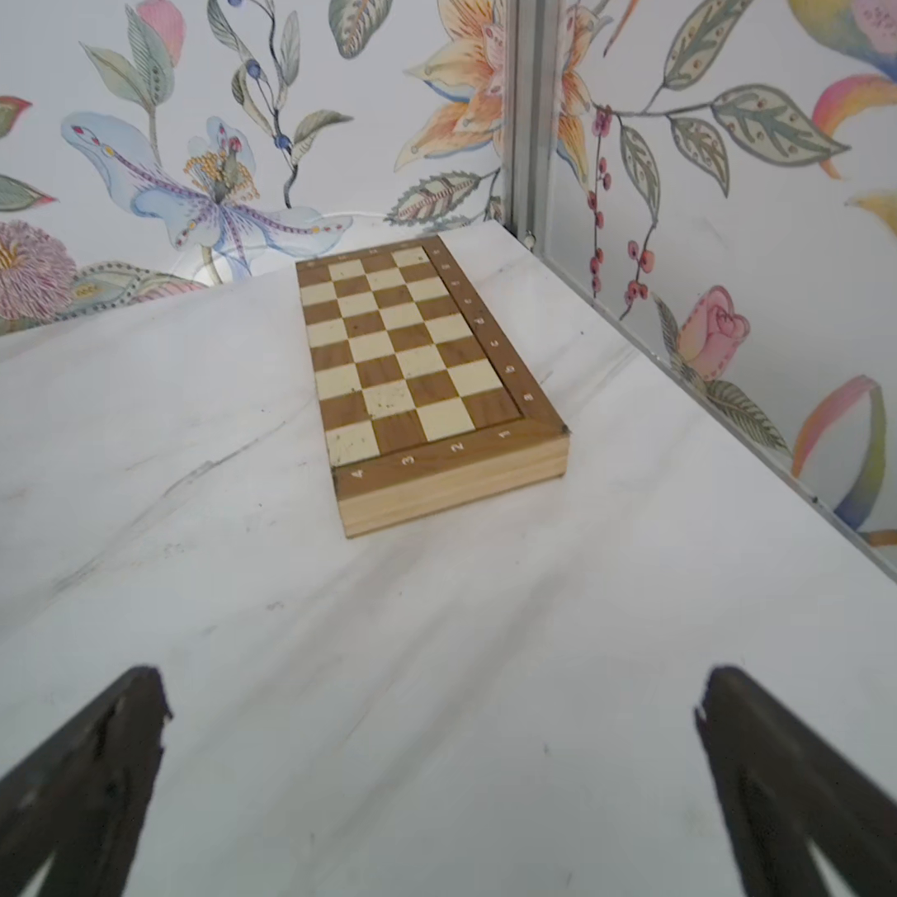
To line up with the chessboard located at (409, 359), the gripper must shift left.
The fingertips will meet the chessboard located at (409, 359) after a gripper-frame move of 1.6 cm to the left, 5.2 cm down and 25.5 cm forward.
